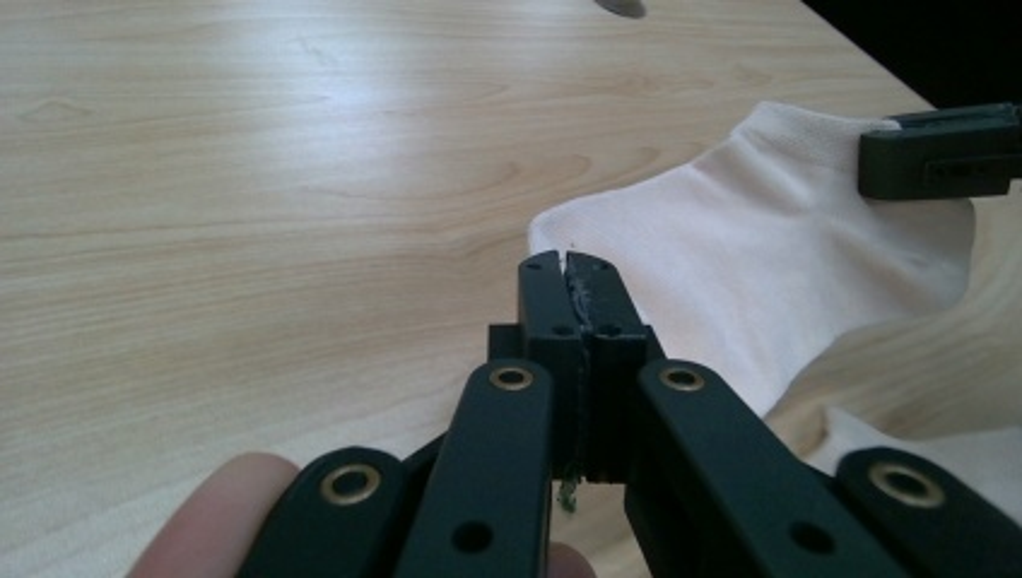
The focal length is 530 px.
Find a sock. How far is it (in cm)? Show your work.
Position in the image: (748, 242)
Edges: (705, 153), (821, 350)
Apparent size = sqrt((821 - 705)**2 + (350 - 153)**2) = 229 px
Real size ~ 7.8 cm
Depth = focal length * real size / apparent size = 530 * 7.8 / 229 = 18.1 cm
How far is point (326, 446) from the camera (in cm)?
15.3
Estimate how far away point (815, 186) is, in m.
0.183
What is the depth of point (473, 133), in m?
0.258
